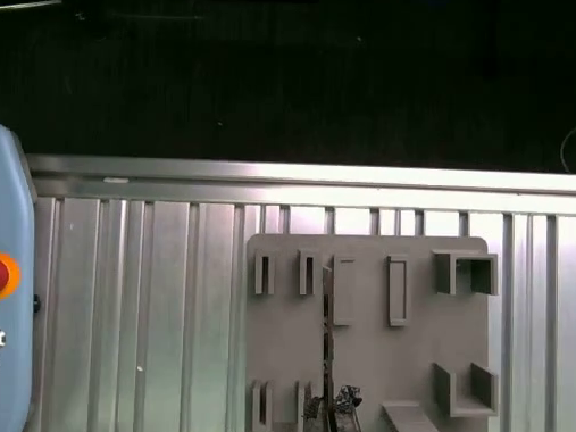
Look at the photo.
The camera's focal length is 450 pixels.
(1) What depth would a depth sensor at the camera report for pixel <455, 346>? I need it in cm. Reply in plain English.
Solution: 37.6cm.
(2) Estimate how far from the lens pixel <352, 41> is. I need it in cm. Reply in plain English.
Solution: Pixel <352, 41> sits about 118.3cm away.
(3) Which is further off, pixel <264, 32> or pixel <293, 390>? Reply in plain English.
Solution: Pixel <264, 32> is more distant.
